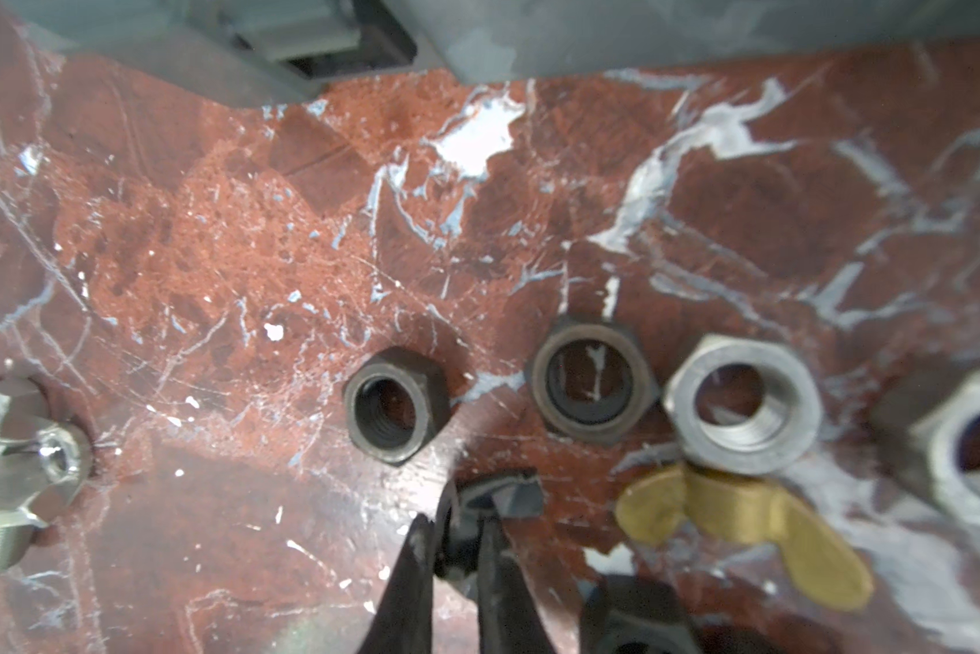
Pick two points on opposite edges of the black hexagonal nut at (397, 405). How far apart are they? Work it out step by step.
Physical size ≈ 2.3 cm
Edge pixels: (359, 369), (432, 438)
Apparent size = sqrt((432 - 359)^2 + (438 - 369)^2) = 100 px
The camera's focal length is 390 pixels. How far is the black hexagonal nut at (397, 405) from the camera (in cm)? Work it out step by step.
Depth = focal length * physical size / apparent size = 390 * 2.3 / 100 = 9.0 cm
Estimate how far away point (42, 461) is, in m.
0.149
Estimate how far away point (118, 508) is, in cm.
14.8
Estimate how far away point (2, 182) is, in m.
0.153
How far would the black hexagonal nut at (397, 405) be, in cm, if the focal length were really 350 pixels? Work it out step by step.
Depth = focal length * physical size / apparent size = 350 * 2.3 / 100 = 8.0 cm
